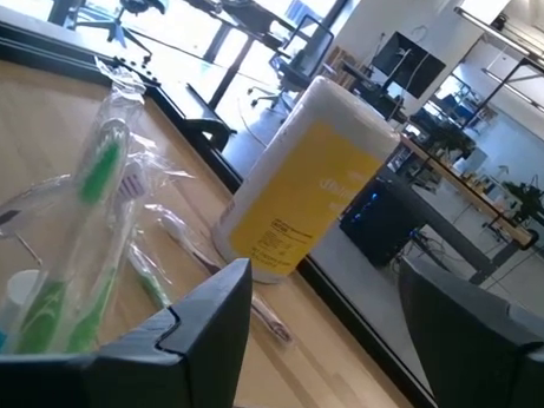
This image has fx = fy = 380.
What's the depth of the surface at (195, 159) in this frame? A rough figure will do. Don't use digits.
fifty-eight centimetres
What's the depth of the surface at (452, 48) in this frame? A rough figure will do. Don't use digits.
four hundred fifty-two centimetres
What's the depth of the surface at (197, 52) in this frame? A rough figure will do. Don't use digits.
three hundred sixty-eight centimetres
